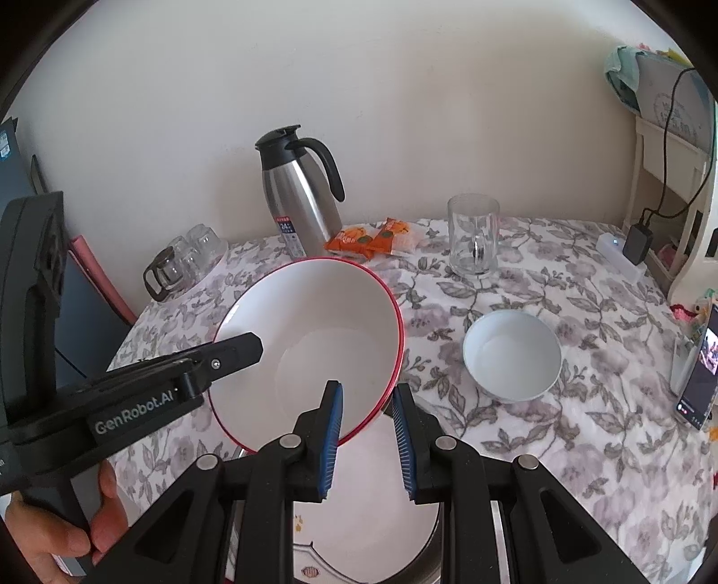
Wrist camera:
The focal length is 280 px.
larger camera distance the spot at pixel 425,303 or the spot at pixel 302,476	The spot at pixel 425,303.
distance from camera to the spot at pixel 174,388	3.1 inches.
the spot at pixel 505,207/the spot at pixel 137,389 farther from lens	The spot at pixel 505,207.
the spot at pixel 335,186 camera range	17.0 inches.
depth at the spot at pixel 315,432	3.3 inches.
est. distance the spot at pixel 425,303 to the spot at pixel 174,388	14.2 inches.
